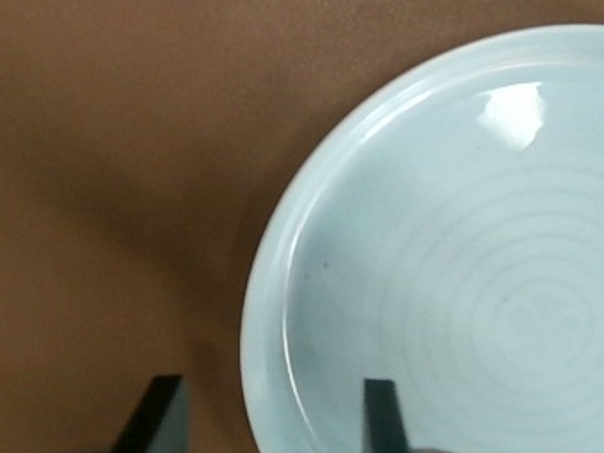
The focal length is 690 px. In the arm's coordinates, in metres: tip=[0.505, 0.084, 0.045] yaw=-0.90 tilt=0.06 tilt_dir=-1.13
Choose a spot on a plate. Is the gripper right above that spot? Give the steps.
Plate: pixel (567, 294)
Spot straight below the gripper: (277, 352)
Error right in the picture ~ 0.089 m
Error up in the picture ~ 0.014 m
Picture right, in the arm's axes = (cos(yaw), sin(yaw)) = (cos(-0.90), sin(-0.90)) = (0.622, -0.783)
Picture up, in the arm's axes = (-sin(yaw), cos(yaw)) = (0.783, 0.622)
Move = error right * picture right + error up * picture up = 0.089 * (0.622, -0.783) + 0.014 * (0.783, 0.622) = (0.066, -0.061) m
Target = tip + move = (0.505, 0.084) + (0.066, -0.061) = (0.571, 0.023) m
Distance to move = sqrt(0.066**2 + (-0.061)**2) = 0.090 m
Lined up (within 0.02 m)? 0.090 >= 0.02, so no
